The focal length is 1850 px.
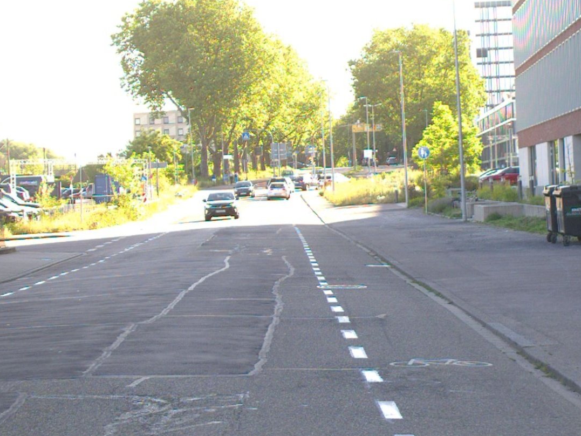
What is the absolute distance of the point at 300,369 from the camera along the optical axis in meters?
15.4

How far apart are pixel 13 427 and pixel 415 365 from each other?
15.9 ft

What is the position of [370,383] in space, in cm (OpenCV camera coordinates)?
(62, 127, 1425)

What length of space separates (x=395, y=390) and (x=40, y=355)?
4.32 metres

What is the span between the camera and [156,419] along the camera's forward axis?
12286 millimetres

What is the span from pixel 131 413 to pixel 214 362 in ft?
11.0

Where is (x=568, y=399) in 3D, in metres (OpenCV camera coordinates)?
(2.01, 1.30, 13.39)

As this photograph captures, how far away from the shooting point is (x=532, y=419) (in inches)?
483

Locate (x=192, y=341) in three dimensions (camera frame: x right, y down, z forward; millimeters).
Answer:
(-947, 1181, 17800)

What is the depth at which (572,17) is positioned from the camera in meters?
78.7

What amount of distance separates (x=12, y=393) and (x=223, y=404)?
1.78 m

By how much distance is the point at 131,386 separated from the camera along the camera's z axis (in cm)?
1424

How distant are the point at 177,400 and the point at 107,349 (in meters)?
3.95

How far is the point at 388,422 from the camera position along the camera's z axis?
39.5 feet

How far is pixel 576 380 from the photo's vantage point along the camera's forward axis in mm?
14749

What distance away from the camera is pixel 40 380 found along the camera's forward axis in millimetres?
14773

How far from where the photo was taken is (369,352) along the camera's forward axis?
1697cm
